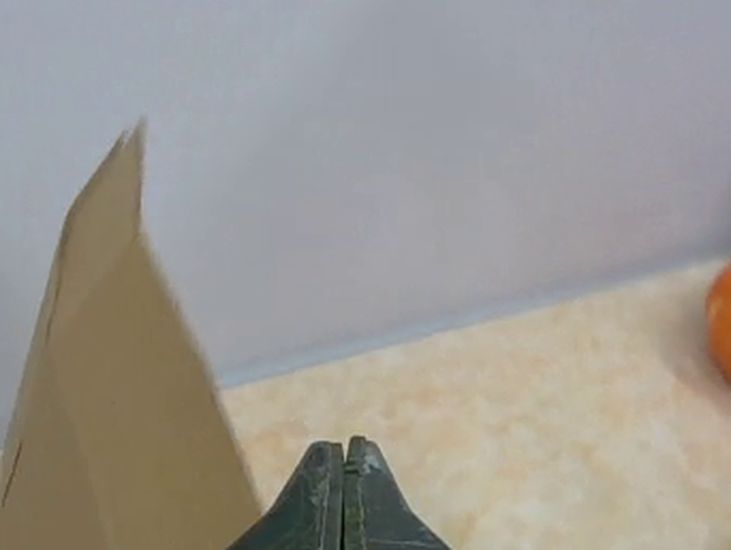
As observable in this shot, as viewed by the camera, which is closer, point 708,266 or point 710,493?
point 710,493

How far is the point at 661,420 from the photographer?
0.852 metres

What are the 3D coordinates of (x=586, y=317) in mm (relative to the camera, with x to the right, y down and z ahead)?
(257, 51, 980)

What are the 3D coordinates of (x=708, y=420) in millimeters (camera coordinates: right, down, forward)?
(351, 149, 853)

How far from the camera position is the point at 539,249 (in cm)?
97.0

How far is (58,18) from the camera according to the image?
625 mm

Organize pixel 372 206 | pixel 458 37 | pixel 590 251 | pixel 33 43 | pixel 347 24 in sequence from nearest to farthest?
pixel 33 43 → pixel 347 24 → pixel 458 37 → pixel 372 206 → pixel 590 251

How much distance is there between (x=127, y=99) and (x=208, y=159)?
0.293 ft

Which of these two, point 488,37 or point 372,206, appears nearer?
point 488,37

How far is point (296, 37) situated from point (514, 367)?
0.419 meters

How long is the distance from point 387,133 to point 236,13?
18.9 centimetres

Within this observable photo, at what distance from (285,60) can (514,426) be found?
0.415 metres

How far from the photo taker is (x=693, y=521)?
2.466 feet

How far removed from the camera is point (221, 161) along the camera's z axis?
74.4cm

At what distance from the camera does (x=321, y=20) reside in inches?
27.93

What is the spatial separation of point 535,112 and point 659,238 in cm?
29.1

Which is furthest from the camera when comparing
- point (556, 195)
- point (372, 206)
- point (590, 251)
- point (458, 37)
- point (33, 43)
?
point (590, 251)

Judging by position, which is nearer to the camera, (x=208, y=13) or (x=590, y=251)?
(x=208, y=13)

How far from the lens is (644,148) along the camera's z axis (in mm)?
943

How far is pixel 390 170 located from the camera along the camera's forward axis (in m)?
0.822

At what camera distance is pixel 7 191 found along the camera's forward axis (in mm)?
679

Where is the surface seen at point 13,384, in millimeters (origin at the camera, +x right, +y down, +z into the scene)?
(-338, 104, 783)

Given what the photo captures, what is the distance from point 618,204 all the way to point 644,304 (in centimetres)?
12.5
